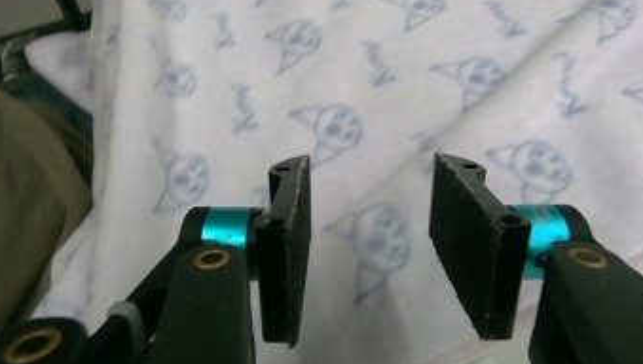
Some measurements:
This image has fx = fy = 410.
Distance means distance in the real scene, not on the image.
Q: dist pixel (135, 167) to pixel (158, 33)? No need to be exact.
A: 0.08m
Q: What is the depth value of pixel (217, 167)? No need to be exact.
A: 0.16m
Q: Depth of pixel (156, 78) from the viewer? No need to be exact.
A: 0.19m
Q: Between pixel (135, 167) and pixel (158, 33), what's closest to the camera?
A: Pixel (135, 167)
Q: Please tell me the depth of pixel (632, 122) as seen from the camera. No need to be exact.
A: 0.14m
Q: Please tell me the depth of pixel (23, 249) as seen from the camera. No need to be exact.
A: 0.23m
